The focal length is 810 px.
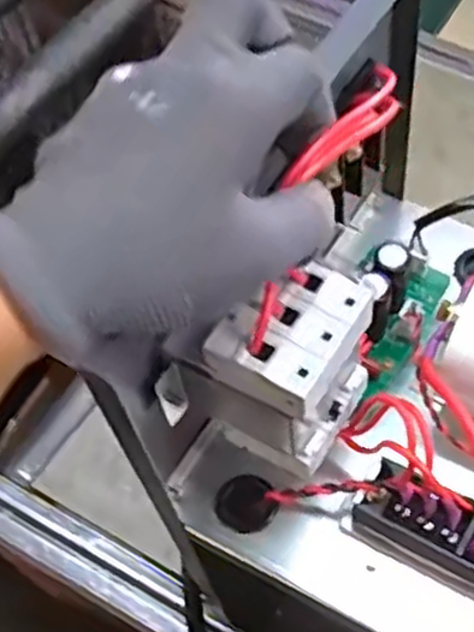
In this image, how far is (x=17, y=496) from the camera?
67.1cm

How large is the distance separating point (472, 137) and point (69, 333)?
697mm

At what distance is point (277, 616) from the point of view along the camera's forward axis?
0.544 metres

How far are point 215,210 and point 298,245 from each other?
30 mm

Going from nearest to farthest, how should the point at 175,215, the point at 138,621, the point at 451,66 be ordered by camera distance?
the point at 175,215, the point at 138,621, the point at 451,66

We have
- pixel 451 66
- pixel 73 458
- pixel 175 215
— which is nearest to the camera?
pixel 175 215

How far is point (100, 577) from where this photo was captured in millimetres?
623

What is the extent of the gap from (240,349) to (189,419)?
0.326ft

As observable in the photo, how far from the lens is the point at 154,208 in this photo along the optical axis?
254 millimetres

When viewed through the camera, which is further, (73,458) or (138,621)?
(73,458)

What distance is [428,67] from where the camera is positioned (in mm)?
894

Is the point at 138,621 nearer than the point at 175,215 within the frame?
No

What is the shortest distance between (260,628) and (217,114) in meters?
0.405

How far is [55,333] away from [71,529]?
44.4 cm

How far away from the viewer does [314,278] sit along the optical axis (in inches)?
12.19

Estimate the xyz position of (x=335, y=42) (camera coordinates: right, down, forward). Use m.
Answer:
(0.040, -0.107, 0.338)

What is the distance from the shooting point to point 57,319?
250mm

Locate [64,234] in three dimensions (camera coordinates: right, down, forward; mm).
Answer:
(-49, -22, 249)

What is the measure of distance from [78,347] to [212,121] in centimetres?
7.9

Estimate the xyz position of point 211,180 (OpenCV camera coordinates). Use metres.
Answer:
(-0.007, -0.040, 0.258)

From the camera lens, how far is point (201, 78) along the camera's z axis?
0.259 m

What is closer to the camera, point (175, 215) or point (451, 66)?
point (175, 215)

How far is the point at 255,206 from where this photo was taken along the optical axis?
0.263 meters
